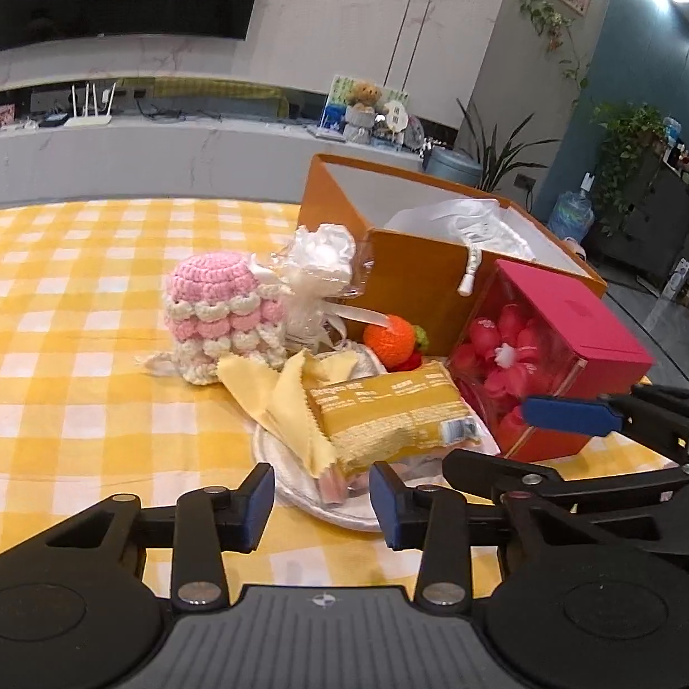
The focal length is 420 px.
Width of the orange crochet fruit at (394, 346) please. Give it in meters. roughly 0.035 meters
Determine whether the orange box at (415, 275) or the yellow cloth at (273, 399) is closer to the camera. the yellow cloth
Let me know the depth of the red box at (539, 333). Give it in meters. roughly 0.272 meters
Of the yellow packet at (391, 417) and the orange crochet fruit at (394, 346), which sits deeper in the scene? the orange crochet fruit
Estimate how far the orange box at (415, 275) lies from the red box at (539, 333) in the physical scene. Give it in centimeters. roughly 10.5 centimeters
